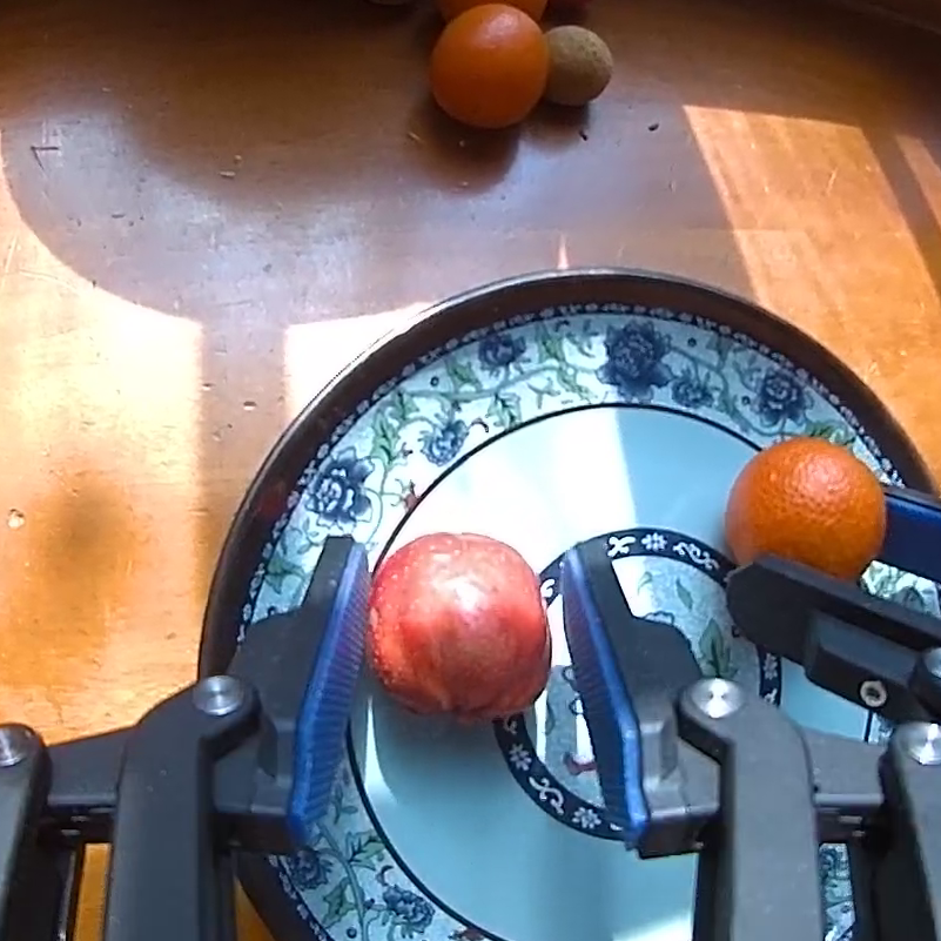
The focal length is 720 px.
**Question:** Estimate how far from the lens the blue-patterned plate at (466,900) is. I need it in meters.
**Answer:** 0.11 meters.

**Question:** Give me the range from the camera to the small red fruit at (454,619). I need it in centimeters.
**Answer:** 10 centimeters.

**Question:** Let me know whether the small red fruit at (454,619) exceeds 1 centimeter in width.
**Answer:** Yes.

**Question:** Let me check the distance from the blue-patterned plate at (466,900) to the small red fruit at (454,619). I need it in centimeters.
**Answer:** 7 centimeters.

